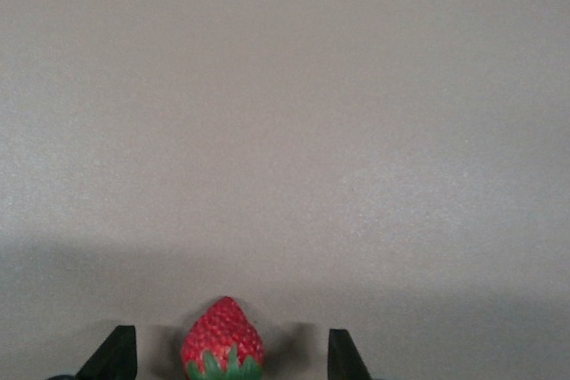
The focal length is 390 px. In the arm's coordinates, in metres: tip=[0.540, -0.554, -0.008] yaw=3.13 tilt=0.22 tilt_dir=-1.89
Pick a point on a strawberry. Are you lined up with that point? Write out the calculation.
Strawberry: pixel (220, 352)
Where the gripper would land: (232, 355)
Offset right in the picture ≈ -0.004 m
Offset up in the picture ≈ 0.007 m
Picture right, in the arm's axes = (cos(yaw), sin(yaw)) = (cos(3.13), sin(3.13)) = (-1.000, 0.012)
Picture up, in the arm's axes = (-sin(yaw), cos(yaw)) = (-0.012, -1.000)
Move = offset right · picture right + offset up · picture up = -0.004 · (-1.000, 0.012) + 0.007 · (-0.012, -1.000) = (0.004, -0.007) m
Target = tip + move = (0.540, -0.554) + (0.004, -0.007) = (0.544, -0.561) m
Distance to move = √(0.004² + (-0.007)²) = 0.008 m
Lined up (within 0.02 m)? 0.008 < 0.02, so yes
